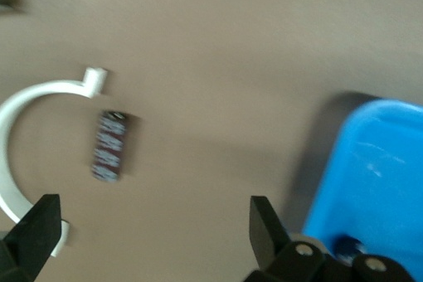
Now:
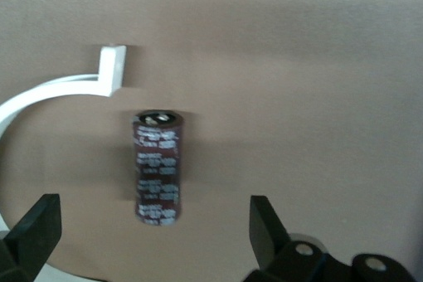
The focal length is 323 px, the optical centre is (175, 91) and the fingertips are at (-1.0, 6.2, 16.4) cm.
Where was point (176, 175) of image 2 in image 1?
[121, 152]
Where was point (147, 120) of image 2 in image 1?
[109, 115]
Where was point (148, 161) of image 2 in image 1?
[103, 139]
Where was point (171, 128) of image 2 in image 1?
[123, 123]
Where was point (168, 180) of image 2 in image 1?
[115, 153]
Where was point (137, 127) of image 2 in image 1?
[101, 117]
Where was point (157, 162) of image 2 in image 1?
[109, 141]
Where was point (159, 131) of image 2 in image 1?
[115, 123]
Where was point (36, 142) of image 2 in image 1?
[38, 118]
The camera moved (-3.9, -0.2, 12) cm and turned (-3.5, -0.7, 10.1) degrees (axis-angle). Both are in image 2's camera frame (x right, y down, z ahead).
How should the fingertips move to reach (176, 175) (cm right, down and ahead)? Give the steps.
Same point in image 1: (121, 152)
Lens distortion: small
Corrected for the turn = (121, 152) rotated by (3.5, 0.7, -10.1) degrees = (135, 140)
Shift in x = 135 - 176 = -41 px
Pixels from centre = 135 - 175 = -40 px
Depth = (focal length * move right - pixels from centre * move ahead) / shift = (323 * (-3.9) - (-40) * 12) / (-41) = (-1259.7 - (-480)) / (-41) = -779.7 / (-41) = 19.0 cm
Right of the camera = (x - centre x) * depth / focal length = (176 - 175) * 19.0 / 323 = 0.1 cm
Down from the camera = (y - centre y) * depth / focal length = (175 - 91) * 19.0 / 323 = 4.9 cm
From the fingertips = (right, down, depth) - fingertips = (0.1, 4.9, 19.0) - (-1.0, 6.2, 16.4) = (1.1, -1.3, 2.6) cm
Would the fingertips close on that exact spot? no
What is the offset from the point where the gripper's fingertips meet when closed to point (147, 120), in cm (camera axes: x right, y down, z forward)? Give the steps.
Same point in image 1: (109, 115)
Lens distortion: small
Corrected for the turn = (109, 115) rotated by (3.5, 0.7, -10.1) degrees = (117, 106)
Shift in x = 117 - 147 = -30 px
Pixels from centre = 117 - 175 = -58 px
Depth = (focal length * move right - pixels from centre * move ahead) / shift = (323 * (-3.9) - (-58) * 12) / (-30) = (-1259.7 - (-696)) / (-30) = -563.7 / (-30) = 18.8 cm
Right of the camera = (x - centre x) * depth / focal length = (147 - 175) * 18.8 / 323 = -1.6 cm
Down from the camera = (y - centre y) * depth / focal length = (120 - 91) * 18.8 / 323 = 1.7 cm
From the fingertips = (right, down, depth) - fingertips = (-1.6, 1.7, 18.8) - (-1.0, 6.2, 16.4) = (-0.6, -4.5, 2.4) cm
Would the fingertips close on that exact spot? no
